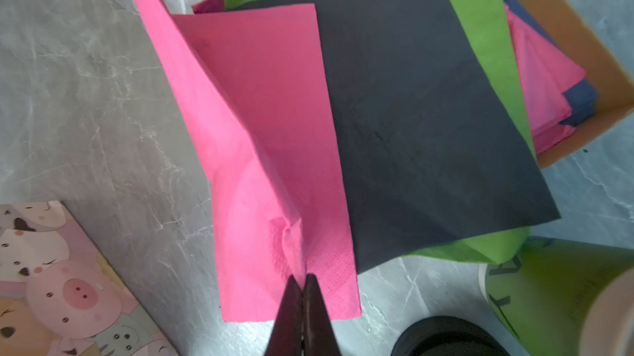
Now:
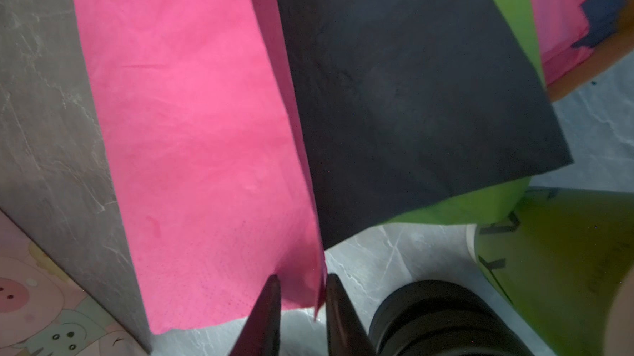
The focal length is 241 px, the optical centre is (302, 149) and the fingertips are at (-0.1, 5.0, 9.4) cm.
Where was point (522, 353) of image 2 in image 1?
out of view
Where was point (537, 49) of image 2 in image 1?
[528, 126]
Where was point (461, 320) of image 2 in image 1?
[471, 351]
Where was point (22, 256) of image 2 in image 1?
[91, 263]
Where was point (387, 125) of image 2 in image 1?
[409, 176]
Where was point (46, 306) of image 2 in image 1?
[109, 308]
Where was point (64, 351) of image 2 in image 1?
[123, 350]
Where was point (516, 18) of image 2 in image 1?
[510, 102]
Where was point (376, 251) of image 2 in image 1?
[397, 284]
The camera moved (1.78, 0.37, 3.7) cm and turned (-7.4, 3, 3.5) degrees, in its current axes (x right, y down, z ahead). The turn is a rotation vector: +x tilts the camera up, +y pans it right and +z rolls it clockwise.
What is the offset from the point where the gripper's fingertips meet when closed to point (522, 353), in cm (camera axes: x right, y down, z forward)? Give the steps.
Match in image 1: out of view, so can't triangulate
Depth ~ 11.4 cm
Right of the camera ~ 10.5 cm
Down from the camera ~ 9.1 cm
Offset = (right, down, depth) - fingertips = (10.5, 9.1, 11.4) - (-0.1, 5.0, 9.4) = (10.6, 4.1, 2.0) cm
Is that point where the fingertips would close? no
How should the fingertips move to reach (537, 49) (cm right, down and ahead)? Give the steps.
Match in image 1: (528, 126)
Lens distortion: small, but non-square pixels can throw off triangulation
Depth ~ 10.9 cm
Right of the camera ~ 10.7 cm
Down from the camera ~ -4.3 cm
Offset = (right, down, depth) - fingertips = (10.7, -4.3, 10.9) - (-0.1, 5.0, 9.4) = (10.8, -9.3, 1.5) cm
Is that point where the fingertips would close? no
